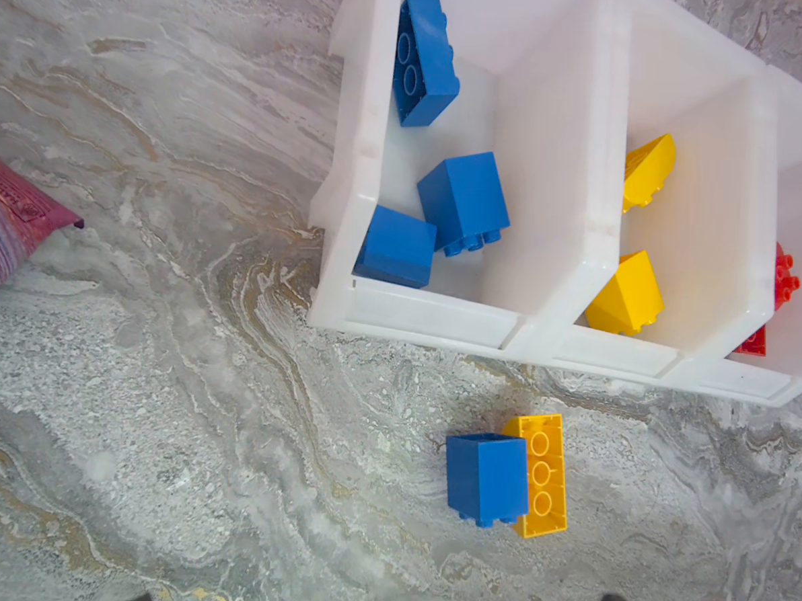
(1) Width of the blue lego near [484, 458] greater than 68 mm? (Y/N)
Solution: N.
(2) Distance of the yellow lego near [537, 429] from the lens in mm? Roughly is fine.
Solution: The camera is separated from the yellow lego near [537, 429] by 272 mm.
